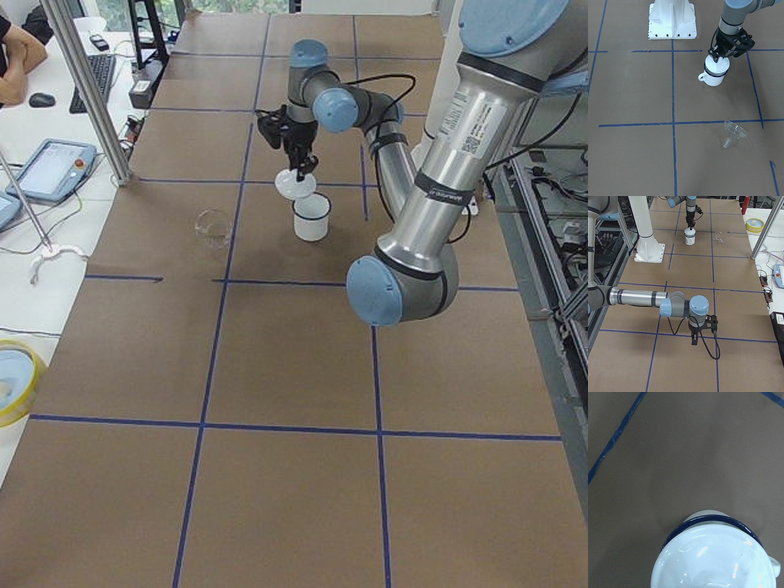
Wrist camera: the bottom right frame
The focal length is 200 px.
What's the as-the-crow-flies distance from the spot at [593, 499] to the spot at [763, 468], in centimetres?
approx 26.7 cm

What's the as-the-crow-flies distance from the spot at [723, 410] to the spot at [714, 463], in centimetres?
approx 8.2 cm

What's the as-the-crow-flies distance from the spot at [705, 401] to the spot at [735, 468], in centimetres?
approx 11.2 cm

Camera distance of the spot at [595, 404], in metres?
I'd estimate 0.324 m.

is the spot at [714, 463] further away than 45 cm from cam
no

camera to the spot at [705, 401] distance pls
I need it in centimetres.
Looks like 31.3 cm.

